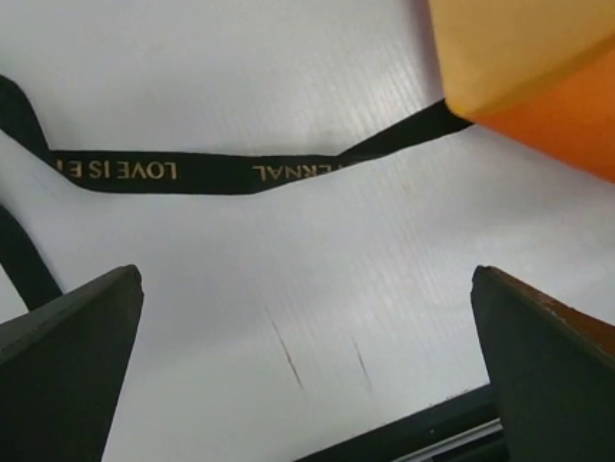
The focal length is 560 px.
1. The surface at x=481, y=449 closer than the surface at x=15, y=95? Return a boolean.
False
2. What's the depth to the surface at x=228, y=105 in m?
0.314
3. the camera and the surface at x=279, y=89 less than 0.7 meters apart? Return a boolean.
True
4. How much is the distance from the surface at x=439, y=346 to the surface at x=56, y=139 in m?
0.256
5. What is the distance between the camera and the surface at x=439, y=346 in m?
0.345
